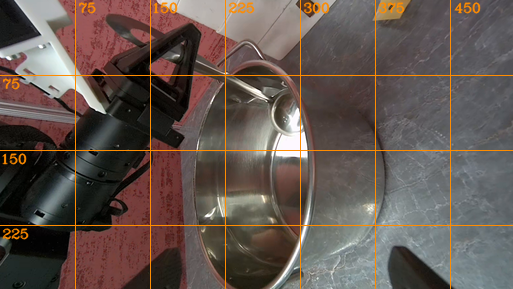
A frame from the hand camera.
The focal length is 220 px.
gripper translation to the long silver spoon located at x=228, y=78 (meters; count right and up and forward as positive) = -0.072, +0.018, +0.229
